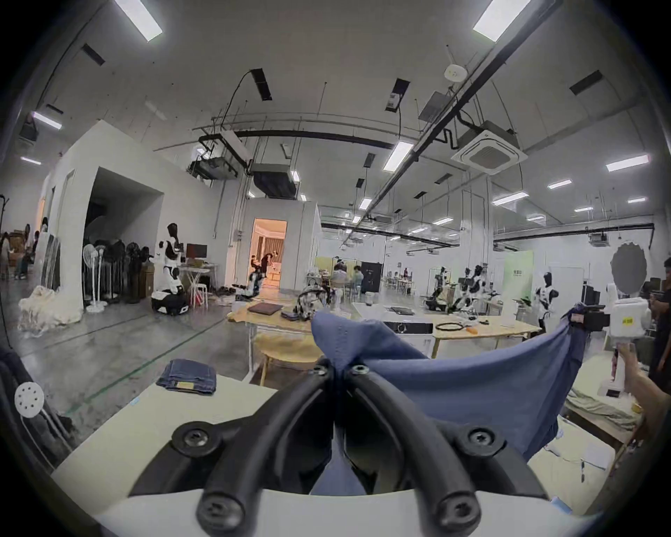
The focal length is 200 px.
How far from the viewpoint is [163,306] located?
2.45 m

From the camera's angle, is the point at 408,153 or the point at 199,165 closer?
the point at 408,153

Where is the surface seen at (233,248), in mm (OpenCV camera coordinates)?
(-3143, -630, 5621)

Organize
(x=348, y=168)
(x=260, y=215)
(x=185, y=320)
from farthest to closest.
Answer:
(x=348, y=168), (x=260, y=215), (x=185, y=320)

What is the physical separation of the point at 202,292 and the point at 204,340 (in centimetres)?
186.0

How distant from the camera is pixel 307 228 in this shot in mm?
6201

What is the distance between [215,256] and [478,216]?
8.68m

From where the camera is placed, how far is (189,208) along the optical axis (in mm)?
4189

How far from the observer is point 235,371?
1.66 m

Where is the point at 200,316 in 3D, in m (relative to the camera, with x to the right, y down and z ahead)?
(-2.392, 0.846, 2.945)

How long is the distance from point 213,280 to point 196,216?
187.6cm

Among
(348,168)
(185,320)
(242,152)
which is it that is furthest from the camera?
(348,168)

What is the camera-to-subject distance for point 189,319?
8.927ft

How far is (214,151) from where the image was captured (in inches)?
164.96

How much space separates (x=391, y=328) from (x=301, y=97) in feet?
18.07

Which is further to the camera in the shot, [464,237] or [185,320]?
[464,237]

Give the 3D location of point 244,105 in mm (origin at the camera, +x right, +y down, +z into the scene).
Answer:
(-2547, -4550, 3905)

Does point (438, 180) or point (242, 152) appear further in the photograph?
point (438, 180)

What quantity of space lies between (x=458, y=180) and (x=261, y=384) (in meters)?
8.88

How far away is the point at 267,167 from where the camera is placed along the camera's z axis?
4.55m

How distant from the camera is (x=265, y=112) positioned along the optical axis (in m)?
4.27

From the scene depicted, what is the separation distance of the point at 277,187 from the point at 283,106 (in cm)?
240.2

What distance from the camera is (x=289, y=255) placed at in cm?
616.1
